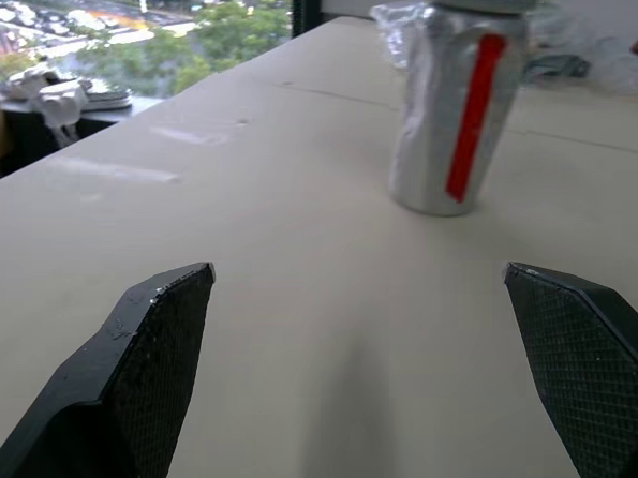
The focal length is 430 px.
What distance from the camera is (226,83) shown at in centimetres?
38.2

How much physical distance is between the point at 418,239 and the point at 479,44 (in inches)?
3.53

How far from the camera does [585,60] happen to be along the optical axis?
451 millimetres

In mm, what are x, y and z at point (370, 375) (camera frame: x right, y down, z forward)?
(17, 45, 138)

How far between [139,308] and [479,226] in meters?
0.182

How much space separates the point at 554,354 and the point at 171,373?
0.072m

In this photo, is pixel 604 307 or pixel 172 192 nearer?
pixel 604 307

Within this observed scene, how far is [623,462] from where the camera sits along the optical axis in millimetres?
61

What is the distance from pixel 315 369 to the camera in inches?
5.45

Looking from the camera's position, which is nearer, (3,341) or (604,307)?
(604,307)

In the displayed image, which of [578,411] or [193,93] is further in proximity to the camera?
[193,93]

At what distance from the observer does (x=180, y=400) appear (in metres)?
0.079

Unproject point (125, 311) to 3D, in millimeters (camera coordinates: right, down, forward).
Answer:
(-32, 12, 70)

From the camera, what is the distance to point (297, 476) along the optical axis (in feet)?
0.360

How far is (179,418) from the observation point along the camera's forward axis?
7.8cm

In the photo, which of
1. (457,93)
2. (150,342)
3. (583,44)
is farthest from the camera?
(583,44)

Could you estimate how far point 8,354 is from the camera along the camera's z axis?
138 millimetres

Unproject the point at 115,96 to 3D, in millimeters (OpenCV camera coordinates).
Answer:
(-403, -282, 828)

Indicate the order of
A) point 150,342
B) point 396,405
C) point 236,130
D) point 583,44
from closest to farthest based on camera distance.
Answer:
point 150,342, point 396,405, point 236,130, point 583,44

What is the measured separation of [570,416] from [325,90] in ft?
1.143

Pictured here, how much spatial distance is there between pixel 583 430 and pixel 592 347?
1.4 centimetres

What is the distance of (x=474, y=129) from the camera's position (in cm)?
19.8
